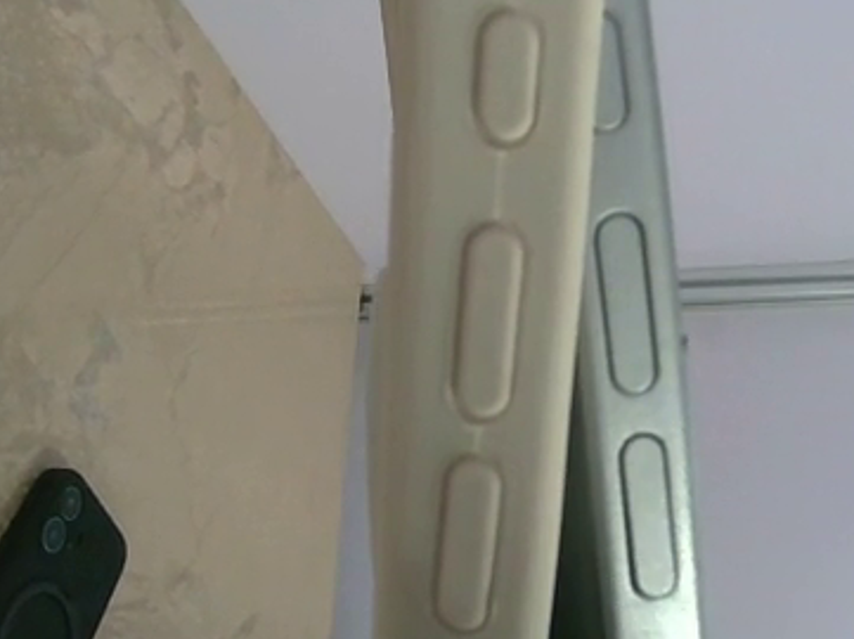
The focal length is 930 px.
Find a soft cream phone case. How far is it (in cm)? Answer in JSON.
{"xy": [462, 379], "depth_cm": 5.6}
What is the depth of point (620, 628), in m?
0.06
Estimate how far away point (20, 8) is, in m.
0.42
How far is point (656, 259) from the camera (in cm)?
6.1
